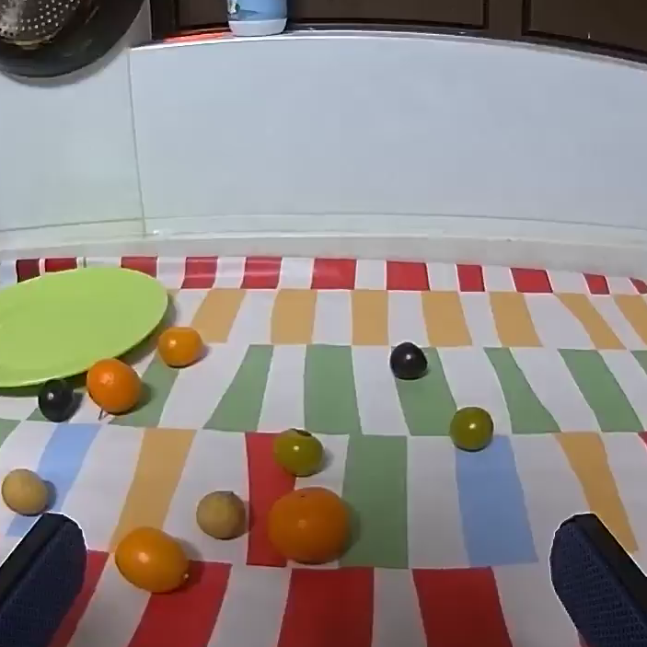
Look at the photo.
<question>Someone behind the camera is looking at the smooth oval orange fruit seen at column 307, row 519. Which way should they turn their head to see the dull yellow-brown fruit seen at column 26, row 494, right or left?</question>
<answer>Left.</answer>
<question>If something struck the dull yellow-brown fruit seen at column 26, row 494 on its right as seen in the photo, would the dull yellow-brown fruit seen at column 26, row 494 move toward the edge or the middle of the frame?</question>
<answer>The edge.</answer>
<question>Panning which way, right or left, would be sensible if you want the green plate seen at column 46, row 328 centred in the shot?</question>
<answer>Left.</answer>
